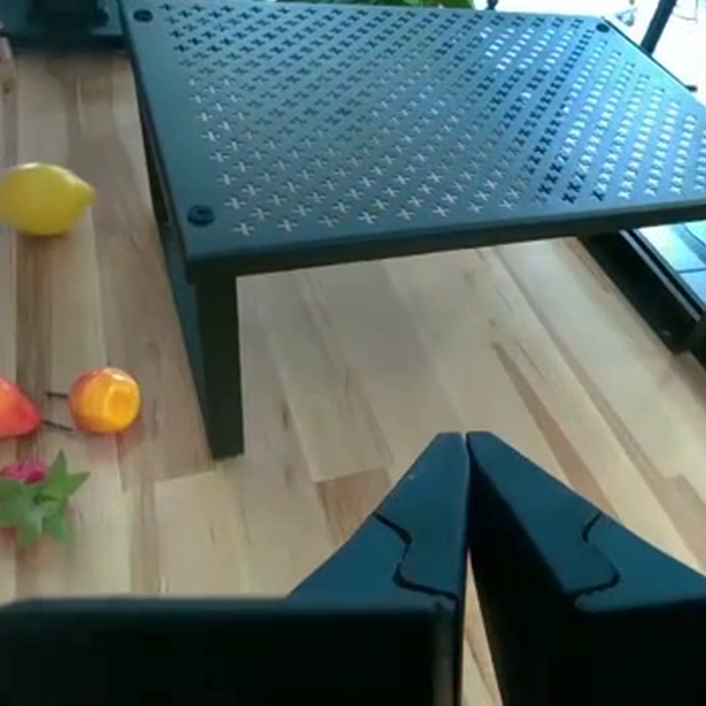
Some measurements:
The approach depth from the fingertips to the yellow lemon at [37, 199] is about 30.0 cm.
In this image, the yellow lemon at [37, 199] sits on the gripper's left.
